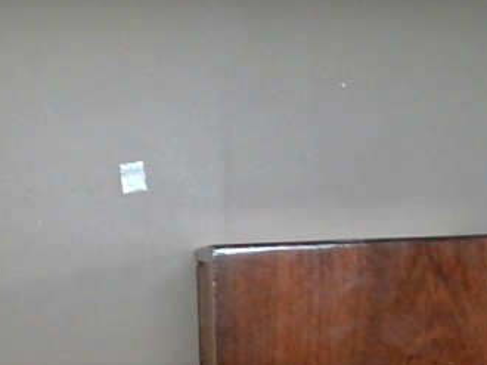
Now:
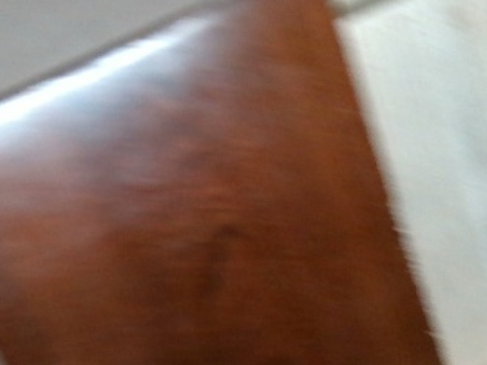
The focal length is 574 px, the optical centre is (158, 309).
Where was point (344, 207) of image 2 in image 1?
out of view
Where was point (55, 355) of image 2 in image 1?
out of view
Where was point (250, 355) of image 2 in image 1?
out of view
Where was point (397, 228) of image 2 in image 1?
out of view
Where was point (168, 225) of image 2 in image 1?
out of view
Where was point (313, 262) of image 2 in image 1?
out of view
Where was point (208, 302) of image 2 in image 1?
out of view
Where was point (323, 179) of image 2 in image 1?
out of view
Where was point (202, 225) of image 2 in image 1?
out of view
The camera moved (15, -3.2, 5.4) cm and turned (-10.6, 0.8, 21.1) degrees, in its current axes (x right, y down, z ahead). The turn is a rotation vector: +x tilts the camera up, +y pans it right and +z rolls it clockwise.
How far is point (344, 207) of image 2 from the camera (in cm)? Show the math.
In image 1: out of view, so can't triangulate
Depth by eye ≈ 33.5 cm
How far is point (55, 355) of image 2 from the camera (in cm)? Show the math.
In image 1: out of view, so can't triangulate
Depth by eye ≈ 34.6 cm
